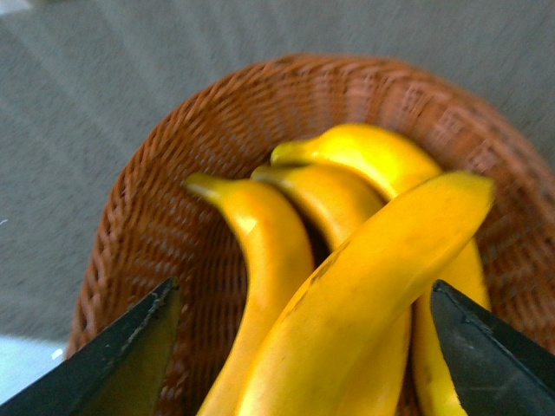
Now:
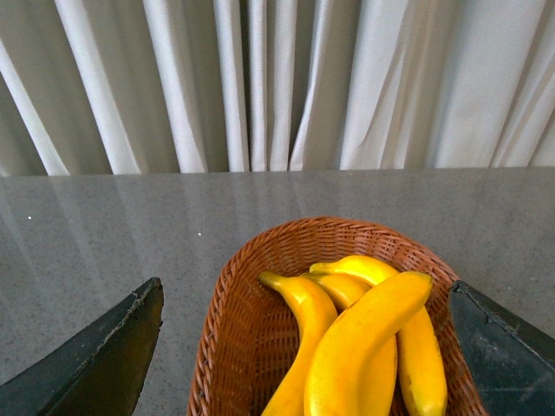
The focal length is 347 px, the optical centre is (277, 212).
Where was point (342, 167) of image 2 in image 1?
out of view
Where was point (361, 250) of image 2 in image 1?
[359, 110]
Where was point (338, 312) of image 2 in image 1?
[317, 232]
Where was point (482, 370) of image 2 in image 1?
on the gripper
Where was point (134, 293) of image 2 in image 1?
on the gripper
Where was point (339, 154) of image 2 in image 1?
out of view
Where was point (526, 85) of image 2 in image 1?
out of view
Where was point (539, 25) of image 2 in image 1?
out of view
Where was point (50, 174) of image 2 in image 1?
out of view
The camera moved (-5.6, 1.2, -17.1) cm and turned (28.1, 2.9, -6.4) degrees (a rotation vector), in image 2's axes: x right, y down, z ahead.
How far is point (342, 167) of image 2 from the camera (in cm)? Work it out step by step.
Match in image 1: out of view, so can't triangulate
Depth ≈ 69.1 cm
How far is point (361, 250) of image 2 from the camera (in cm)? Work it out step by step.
Match in image 1: (359, 110)
Lens distortion: small
Corrected for the turn = (359, 110) rotated by (-28.1, -2.9, 6.4) degrees = (340, 292)
Shift in y = 292 - 250 = 42 px
Pixels from centre = 292 - 212 = 80 px
Depth = (focal length · move down - pixels from centre · move ahead) / shift = (347 · 1.2 - 80 · (-17.1)) / 42 = (416.4 - (-1368)) / 42 = 1784.4 / 42 = 42.5 cm
